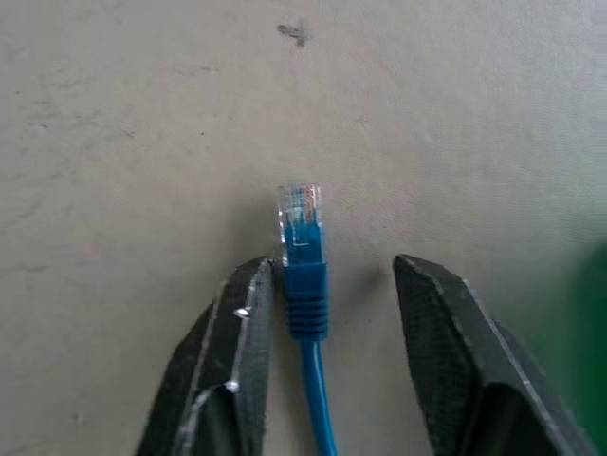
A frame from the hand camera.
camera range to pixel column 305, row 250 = 0.100 m
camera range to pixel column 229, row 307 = 0.071 m
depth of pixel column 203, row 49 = 0.108 m
